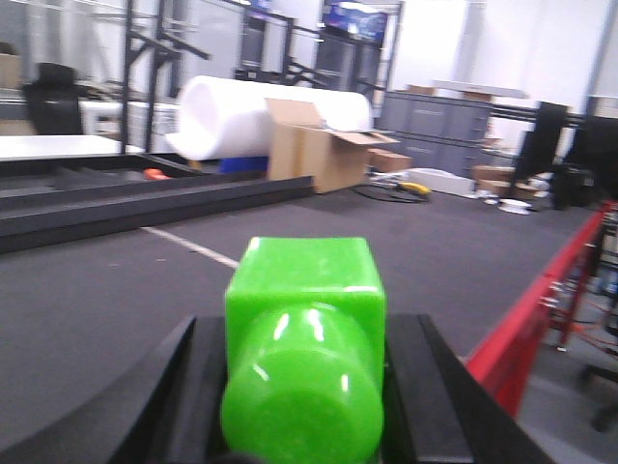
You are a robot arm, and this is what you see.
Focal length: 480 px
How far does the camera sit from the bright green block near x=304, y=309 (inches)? 3.8
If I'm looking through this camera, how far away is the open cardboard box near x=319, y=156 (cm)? 180.7
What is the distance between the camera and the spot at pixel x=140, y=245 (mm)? 1142
